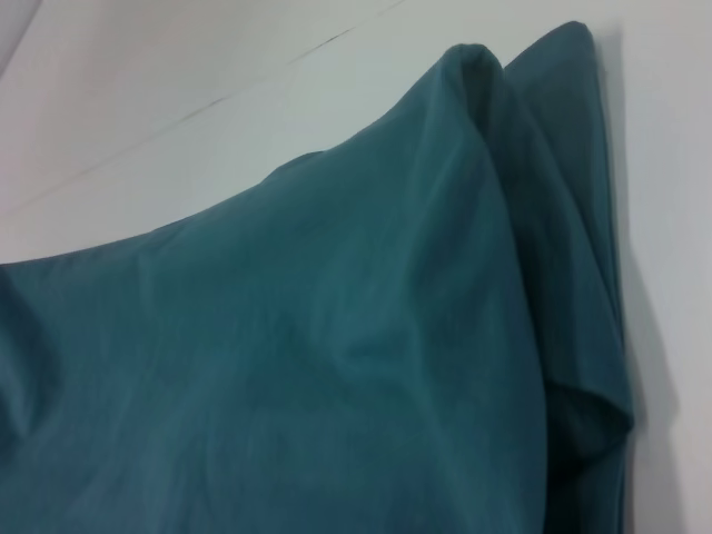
The z-distance from the camera to the spot at (55, 199) is 62.6 cm.
Between the spot at (530, 104) and the spot at (553, 287), the object deeper in the scene is the spot at (530, 104).
Between the spot at (197, 108) and the spot at (465, 100), the nearer to the camera turns out to be the spot at (465, 100).
